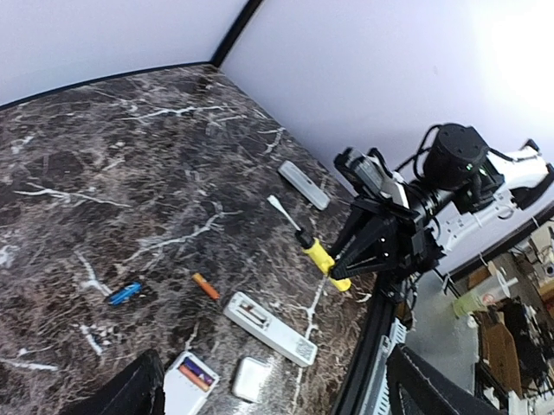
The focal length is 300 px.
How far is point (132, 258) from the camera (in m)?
0.35
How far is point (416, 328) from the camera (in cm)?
60.2
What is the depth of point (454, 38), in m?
0.55
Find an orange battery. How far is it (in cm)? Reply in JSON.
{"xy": [196, 277], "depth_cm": 38.2}
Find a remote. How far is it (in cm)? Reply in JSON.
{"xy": [287, 170], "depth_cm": 64.2}
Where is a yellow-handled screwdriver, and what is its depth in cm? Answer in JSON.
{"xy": [310, 244], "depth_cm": 29.8}
